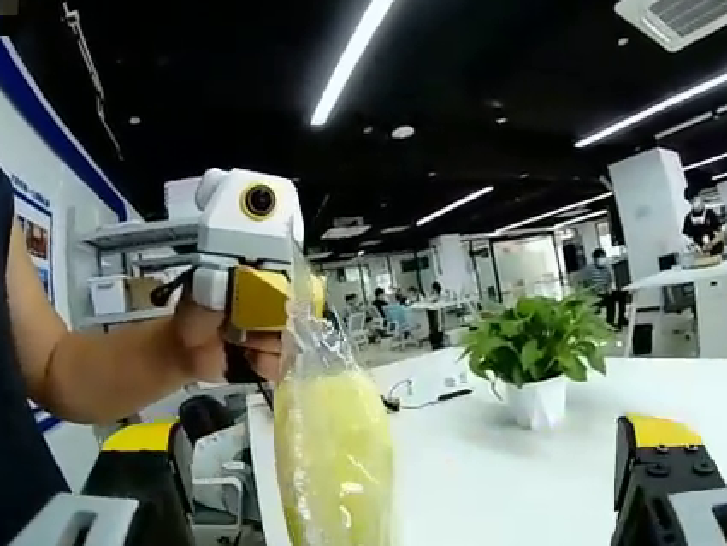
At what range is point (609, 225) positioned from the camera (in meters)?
4.755

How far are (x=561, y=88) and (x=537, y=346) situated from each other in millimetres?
2999

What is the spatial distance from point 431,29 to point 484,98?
1113 mm

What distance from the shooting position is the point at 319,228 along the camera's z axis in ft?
18.495

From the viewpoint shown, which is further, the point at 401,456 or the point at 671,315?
the point at 671,315

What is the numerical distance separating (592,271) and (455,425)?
4403mm

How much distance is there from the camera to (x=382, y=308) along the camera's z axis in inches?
237.94

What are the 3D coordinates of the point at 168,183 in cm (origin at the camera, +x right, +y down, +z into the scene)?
(-143.2, -63.0, 229.8)

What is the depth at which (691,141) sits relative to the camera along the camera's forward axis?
351.6 centimetres

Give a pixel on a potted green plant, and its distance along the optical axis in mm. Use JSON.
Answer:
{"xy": [534, 350], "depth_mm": 668}

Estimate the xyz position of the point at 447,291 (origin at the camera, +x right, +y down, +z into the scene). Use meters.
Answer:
(1.364, 0.309, 5.782)

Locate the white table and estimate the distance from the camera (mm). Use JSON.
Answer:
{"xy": [572, 529], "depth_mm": 358}

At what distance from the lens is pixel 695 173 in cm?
399.7

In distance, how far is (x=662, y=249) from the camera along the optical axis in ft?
12.346

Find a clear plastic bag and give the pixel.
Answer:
(336, 478)

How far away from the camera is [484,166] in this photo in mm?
4336

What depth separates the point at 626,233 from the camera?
434.5 cm

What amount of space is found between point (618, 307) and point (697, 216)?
1.643 meters

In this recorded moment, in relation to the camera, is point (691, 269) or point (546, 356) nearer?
point (546, 356)
